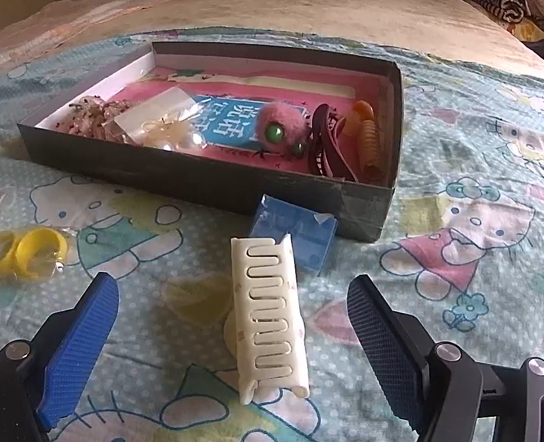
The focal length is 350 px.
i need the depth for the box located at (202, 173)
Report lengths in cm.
Its depth is about 20 cm.
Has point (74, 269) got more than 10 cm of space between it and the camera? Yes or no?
yes
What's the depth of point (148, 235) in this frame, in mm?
About 203 mm.
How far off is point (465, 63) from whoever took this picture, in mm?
Looks like 438 mm.
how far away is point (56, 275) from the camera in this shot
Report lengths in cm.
18 cm from the camera.
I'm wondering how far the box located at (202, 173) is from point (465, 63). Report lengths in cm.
My estimate is 46 cm.
